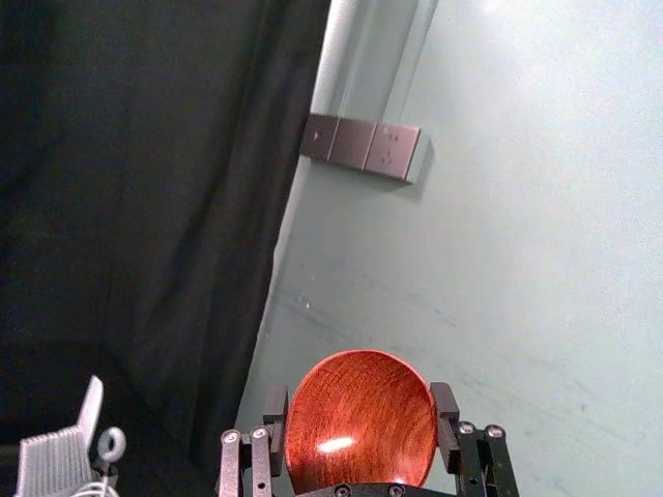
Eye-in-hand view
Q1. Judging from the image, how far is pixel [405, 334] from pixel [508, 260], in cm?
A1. Estimated: 21.3 cm.

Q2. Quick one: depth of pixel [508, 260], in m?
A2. 0.604 m from the camera.

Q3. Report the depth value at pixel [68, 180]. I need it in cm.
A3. Approximately 67.1 cm.

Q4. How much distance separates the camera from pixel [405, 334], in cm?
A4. Roughly 70.4 cm from the viewpoint.

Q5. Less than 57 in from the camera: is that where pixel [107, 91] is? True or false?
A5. true

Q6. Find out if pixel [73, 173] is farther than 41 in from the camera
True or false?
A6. false

